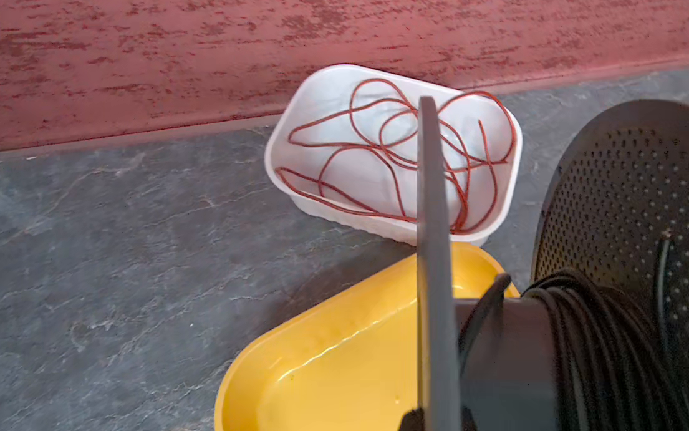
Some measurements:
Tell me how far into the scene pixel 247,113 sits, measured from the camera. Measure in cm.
~55.8 cm.
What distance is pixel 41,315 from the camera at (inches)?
~18.7 in.
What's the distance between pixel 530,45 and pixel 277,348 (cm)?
~42.4 cm.
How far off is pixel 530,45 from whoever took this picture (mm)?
~478 mm.
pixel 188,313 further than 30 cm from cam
Yes.
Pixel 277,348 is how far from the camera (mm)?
~371 mm.
